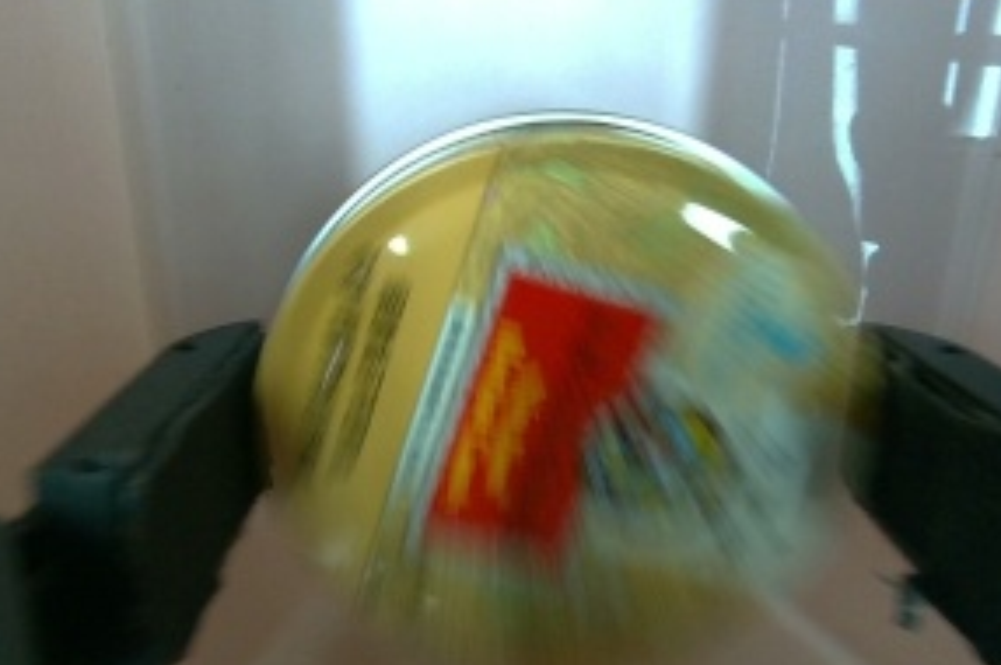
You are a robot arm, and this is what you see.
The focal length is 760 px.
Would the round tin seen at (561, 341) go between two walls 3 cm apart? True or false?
False.
